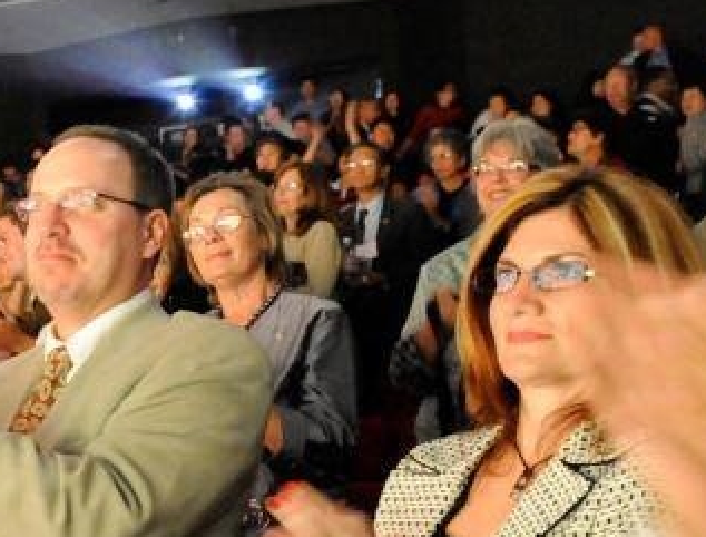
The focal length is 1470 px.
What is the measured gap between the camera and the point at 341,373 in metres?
2.85

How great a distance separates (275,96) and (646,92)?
5980 mm

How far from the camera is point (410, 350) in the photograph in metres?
3.31

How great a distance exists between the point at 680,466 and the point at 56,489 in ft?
2.31

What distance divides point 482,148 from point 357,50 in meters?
9.00

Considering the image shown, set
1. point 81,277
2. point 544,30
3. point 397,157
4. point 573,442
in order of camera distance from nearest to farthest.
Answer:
point 573,442, point 81,277, point 397,157, point 544,30

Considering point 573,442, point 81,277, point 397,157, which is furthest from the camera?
point 397,157

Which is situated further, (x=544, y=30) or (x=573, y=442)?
(x=544, y=30)

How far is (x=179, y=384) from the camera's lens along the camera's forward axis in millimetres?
1558

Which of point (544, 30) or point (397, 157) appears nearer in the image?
point (397, 157)

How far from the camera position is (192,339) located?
161 centimetres

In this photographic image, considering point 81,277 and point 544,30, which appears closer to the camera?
point 81,277

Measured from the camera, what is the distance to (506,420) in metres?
1.52

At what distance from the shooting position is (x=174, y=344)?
5.27 ft

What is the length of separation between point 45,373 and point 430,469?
50cm

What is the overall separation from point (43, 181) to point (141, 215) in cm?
12

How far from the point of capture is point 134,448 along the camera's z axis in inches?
58.2

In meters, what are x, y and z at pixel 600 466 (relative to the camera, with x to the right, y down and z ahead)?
(0.22, 0.18, 1.33)

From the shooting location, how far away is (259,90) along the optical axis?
12684 millimetres

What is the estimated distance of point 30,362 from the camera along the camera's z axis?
181 cm

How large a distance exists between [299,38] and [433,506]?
1126cm

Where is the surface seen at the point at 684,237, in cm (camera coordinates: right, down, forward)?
(32, -3, 145)

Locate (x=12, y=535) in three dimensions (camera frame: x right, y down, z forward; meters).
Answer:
(-0.33, 0.26, 1.39)
